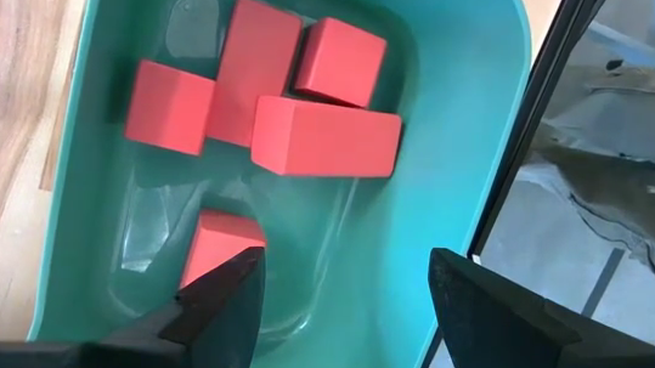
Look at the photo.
Estimate the distance that separates the spot at (108, 304) and the spot at (643, 56). Give it in centimeters. Return JSON.
Answer:
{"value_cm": 143.5}
Estimate the distance that separates the spot at (497, 61) and the spot at (289, 330). Give it in centimeters. Return JSON.
Answer:
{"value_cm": 16.7}
Estimate the distance that separates the spot at (419, 40) and the spot at (411, 56). Give it in centimeters. Return JSON.
Answer:
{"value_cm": 1.0}
Is the spot at (289, 330) less than 9 cm away from where the picture was taken? Return JSON.
Answer:
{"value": false}
At what distance from the camera does the spot at (252, 41) appear? Give it in centimeters. Return JSON.
Answer:
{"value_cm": 16.7}
